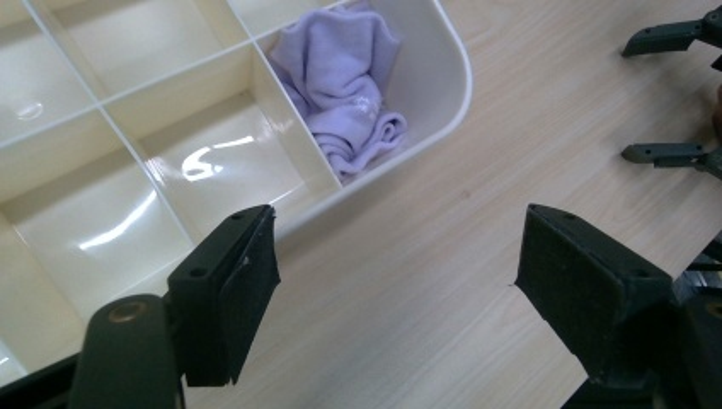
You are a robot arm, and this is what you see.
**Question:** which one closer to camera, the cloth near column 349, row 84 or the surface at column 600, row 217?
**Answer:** the cloth near column 349, row 84

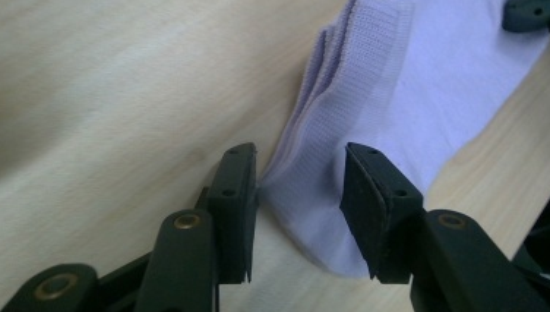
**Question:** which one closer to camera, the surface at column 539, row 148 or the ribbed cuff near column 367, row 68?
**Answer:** the ribbed cuff near column 367, row 68

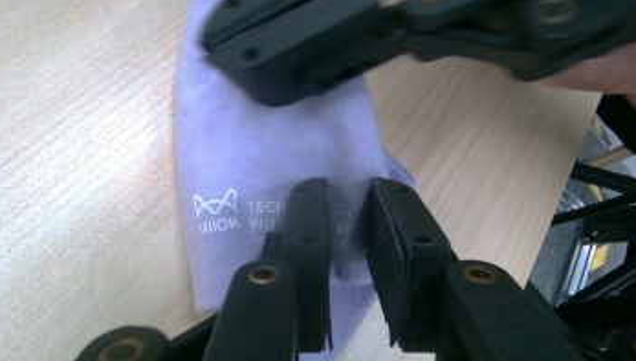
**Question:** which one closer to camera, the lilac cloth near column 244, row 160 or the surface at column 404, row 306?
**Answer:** the surface at column 404, row 306

